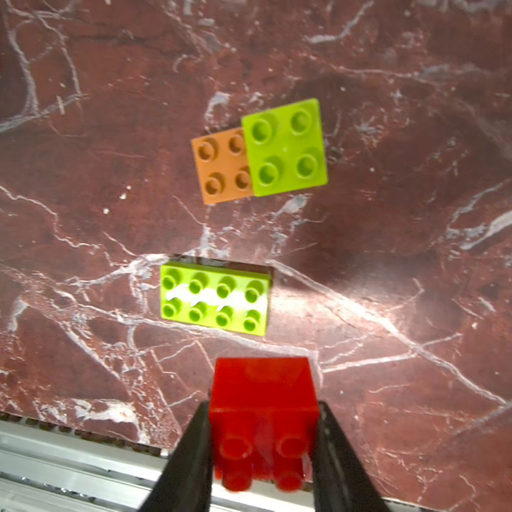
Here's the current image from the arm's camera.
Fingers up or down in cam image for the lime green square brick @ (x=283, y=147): Up
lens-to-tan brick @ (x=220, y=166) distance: 14.7 centimeters
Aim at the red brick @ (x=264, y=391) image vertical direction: Up
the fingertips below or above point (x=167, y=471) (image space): Above
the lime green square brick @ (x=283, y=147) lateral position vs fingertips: Right 0.8 centimeters
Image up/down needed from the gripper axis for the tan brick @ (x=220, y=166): Up
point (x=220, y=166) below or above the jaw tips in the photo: Above
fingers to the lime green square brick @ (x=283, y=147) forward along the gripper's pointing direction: 6.3 centimeters
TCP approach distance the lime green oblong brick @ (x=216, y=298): 7.1 centimeters
